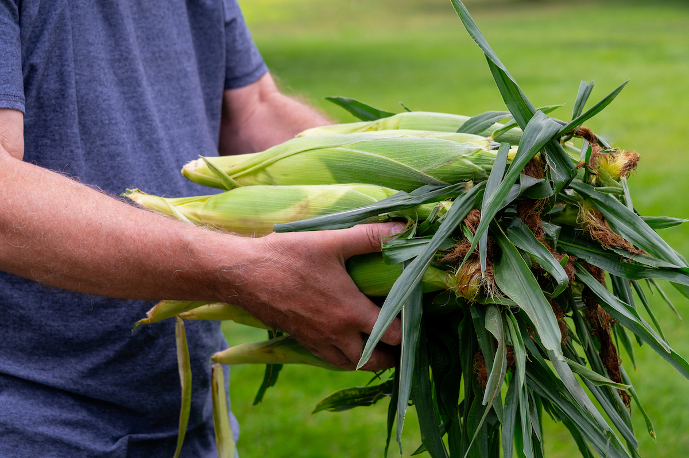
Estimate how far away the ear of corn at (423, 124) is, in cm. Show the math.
Edge pixels: (305, 129), (521, 138)
Physical size ≈ 18.5 cm
Apparent size = √((521 - 305)² + (138 - 129)²) = 216 px
Focal length ≈ 2030 px
Depth = focal length × physical size / apparent size = 2030 × 18.5 / 216 = 173.9 cm
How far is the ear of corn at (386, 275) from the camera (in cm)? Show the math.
Edge pixels: (352, 280), (447, 272)
Physical size ≈ 7.8 cm
Apparent size = √((447 - 352)² + (280 - 272)²) = 95 px
Depth = focal length × physical size / apparent size = 2030 × 7.8 / 95 = 166.7 cm
